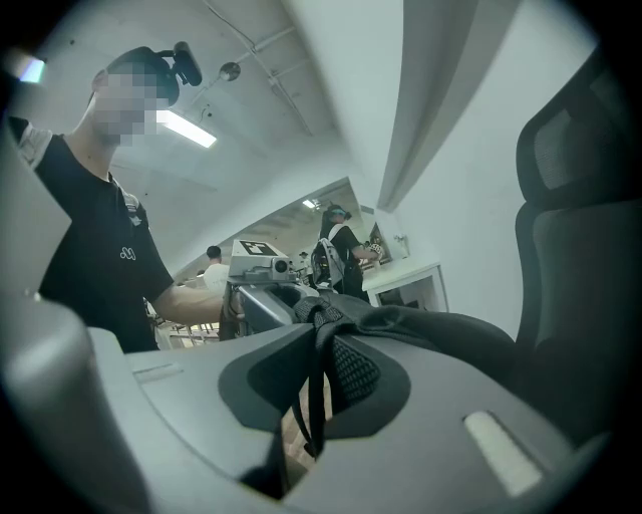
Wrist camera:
ok so pixel (x=184, y=205) and pixel (x=428, y=161), which one is further away from the camera in this shot
pixel (x=184, y=205)
Would you say pixel (x=301, y=130) or pixel (x=212, y=192) is farther from the camera?
pixel (x=212, y=192)
which one closer to camera, pixel (x=205, y=209) or pixel (x=289, y=196)?
pixel (x=289, y=196)
distance camera pixel (x=276, y=211)
approximately 2.6m
Estimate how far pixel (x=428, y=161) lies from pixel (x=205, y=209) in the physical scene.
approximately 4.2m
